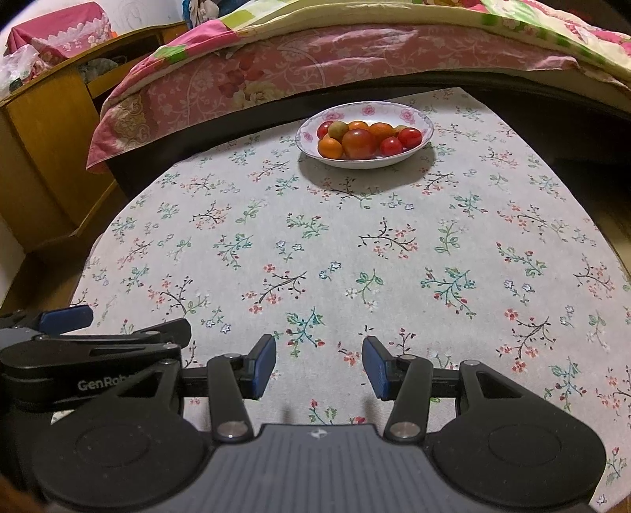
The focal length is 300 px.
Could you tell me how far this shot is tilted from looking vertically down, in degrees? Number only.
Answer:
41
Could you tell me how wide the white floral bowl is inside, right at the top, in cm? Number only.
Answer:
17
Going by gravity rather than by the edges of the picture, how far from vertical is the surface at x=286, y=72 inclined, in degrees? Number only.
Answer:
29
